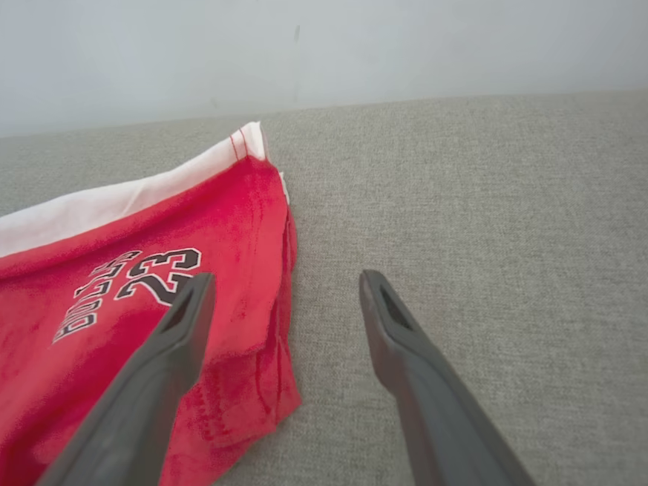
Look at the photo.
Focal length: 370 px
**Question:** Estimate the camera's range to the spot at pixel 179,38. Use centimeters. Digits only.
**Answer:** 39.5

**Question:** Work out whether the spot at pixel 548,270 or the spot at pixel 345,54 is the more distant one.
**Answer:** spot at pixel 345,54

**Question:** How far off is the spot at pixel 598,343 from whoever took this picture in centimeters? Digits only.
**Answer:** 12.5

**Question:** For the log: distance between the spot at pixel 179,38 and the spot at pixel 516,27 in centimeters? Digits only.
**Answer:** 33.5

